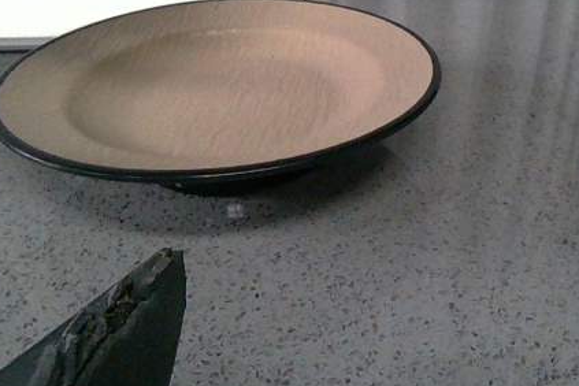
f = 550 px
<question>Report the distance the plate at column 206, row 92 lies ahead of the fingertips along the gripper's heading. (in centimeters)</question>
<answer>21.8 cm</answer>
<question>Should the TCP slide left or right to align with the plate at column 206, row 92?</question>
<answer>Left</answer>
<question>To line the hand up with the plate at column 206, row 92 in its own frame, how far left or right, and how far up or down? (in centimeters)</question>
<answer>9.4 cm left, 6.6 cm down</answer>
